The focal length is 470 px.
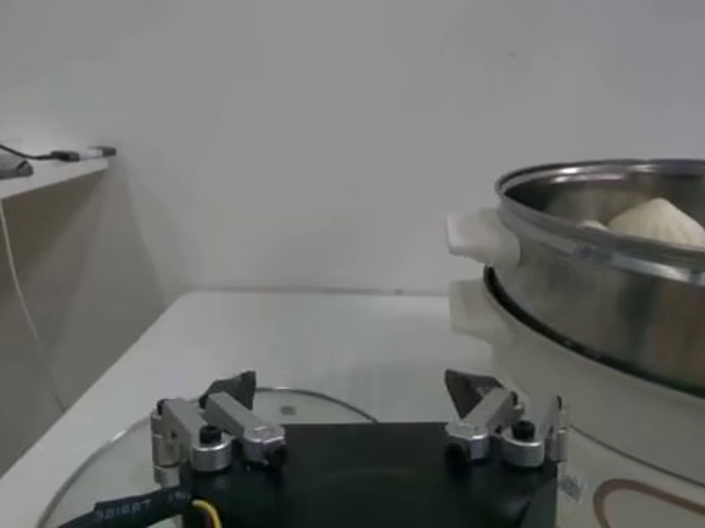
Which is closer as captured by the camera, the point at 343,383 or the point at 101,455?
the point at 101,455

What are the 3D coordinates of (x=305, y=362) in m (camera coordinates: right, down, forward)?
(-0.054, 0.111, 0.532)

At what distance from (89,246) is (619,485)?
2.443 feet

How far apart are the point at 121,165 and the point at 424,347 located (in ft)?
1.658

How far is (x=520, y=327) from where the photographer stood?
309 mm

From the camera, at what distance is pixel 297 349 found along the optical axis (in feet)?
1.833

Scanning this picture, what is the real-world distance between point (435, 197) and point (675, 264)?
436 millimetres

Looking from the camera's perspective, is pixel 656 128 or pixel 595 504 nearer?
pixel 595 504

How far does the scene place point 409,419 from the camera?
44.1 centimetres

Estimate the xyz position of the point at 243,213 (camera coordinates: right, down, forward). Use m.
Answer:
(-0.161, -0.074, 0.685)

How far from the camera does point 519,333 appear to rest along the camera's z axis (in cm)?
31.3

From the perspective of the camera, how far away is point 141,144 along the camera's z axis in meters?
0.665

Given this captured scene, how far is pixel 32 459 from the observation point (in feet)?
1.302

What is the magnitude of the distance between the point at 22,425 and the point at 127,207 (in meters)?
0.506

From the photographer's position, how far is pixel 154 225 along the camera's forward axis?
27.75 inches

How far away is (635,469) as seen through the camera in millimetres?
271

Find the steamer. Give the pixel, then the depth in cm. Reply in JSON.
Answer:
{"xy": [639, 310], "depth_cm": 24.3}

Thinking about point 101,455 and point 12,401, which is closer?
point 101,455
